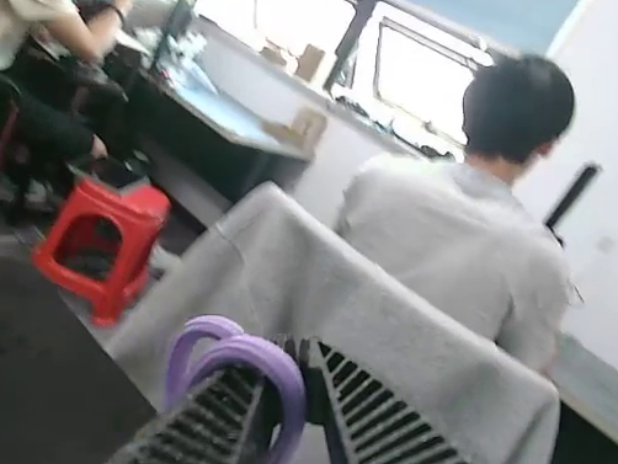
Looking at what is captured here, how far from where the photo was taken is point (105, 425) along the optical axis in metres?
0.561

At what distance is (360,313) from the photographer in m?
0.644

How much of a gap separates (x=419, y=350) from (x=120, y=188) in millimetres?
1274

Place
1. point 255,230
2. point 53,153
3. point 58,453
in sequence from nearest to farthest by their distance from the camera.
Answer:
point 58,453 → point 255,230 → point 53,153

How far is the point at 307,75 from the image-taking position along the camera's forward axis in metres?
2.486

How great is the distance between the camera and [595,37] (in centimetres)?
183.0

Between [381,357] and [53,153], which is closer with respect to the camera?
[381,357]

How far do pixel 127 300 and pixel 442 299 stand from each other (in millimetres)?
1183

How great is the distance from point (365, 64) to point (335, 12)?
0.931ft

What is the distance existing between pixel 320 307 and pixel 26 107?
4.192 ft

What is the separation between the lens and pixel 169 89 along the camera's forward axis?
2082mm

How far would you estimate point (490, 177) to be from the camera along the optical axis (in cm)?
90.1

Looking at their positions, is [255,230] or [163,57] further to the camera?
[163,57]

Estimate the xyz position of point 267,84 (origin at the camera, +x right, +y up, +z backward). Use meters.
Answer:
(-0.184, 0.664, -2.542)

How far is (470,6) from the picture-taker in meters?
2.092

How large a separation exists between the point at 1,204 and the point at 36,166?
189mm

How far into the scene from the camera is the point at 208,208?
235.1cm

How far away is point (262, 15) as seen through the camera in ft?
8.696

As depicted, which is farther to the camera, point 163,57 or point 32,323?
point 163,57

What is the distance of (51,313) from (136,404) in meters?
0.158

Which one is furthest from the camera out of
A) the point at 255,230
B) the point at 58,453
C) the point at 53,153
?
the point at 53,153

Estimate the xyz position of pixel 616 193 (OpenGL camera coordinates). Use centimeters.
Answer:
(98.6, 12.3, -175.8)

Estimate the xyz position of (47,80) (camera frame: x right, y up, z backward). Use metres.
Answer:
(-0.771, 0.447, -1.706)
